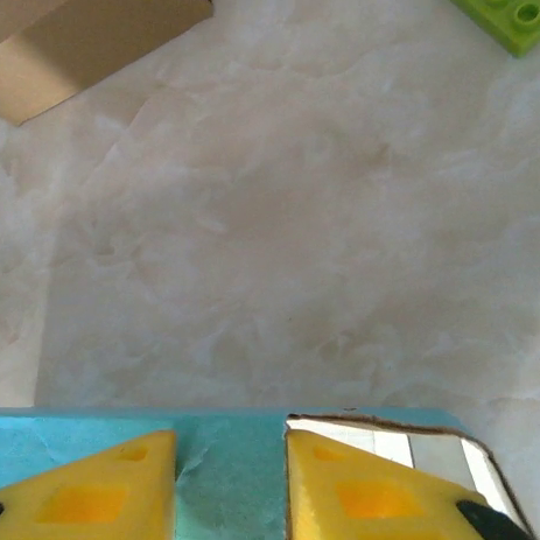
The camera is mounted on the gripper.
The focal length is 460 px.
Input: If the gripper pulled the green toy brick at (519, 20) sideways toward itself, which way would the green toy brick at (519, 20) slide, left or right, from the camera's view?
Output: left
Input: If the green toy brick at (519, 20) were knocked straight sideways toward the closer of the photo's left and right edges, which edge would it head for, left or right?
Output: right
